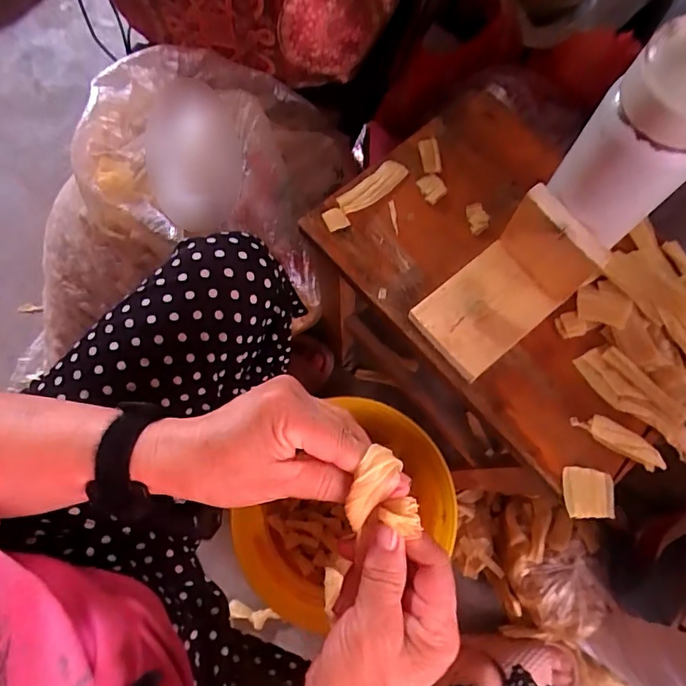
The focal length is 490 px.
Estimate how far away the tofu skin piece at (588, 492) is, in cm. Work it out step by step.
Endpoints: (588, 467), (588, 518)
Real size ≈ 3.9 cm
Apparent size = 518 − 467 = 51 px
Depth = focal length × real size ÷ apparent size = 490 × 3.9 ÷ 51 = 37.5 cm
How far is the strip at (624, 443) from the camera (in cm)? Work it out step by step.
Endpoints: (573, 417), (664, 470)
Real size ≈ 8.2 cm
Apparent size = √((664 − 573)² + (470 − 417)²) = 105 px
Depth = focal length × real size ÷ apparent size = 490 × 8.2 ÷ 105 = 38.3 cm
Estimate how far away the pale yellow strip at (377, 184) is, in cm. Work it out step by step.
Endpoints: (343, 212), (403, 165)
Real size ≈ 7.1 cm
Apparent size = √((403 − 343)² + (212 − 165)²) = 76 px
Depth = focal length × real size ÷ apparent size = 490 × 7.1 ÷ 76 = 45.8 cm
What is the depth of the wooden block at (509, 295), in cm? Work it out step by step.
Endpoints: (438, 351), (576, 220)
Real size ≈ 15.0 cm
Apparent size = √((576 − 438)² + (351 − 220)²) = 190 px
Depth = focal length × real size ÷ apparent size = 490 × 15.0 ÷ 190 = 38.7 cm
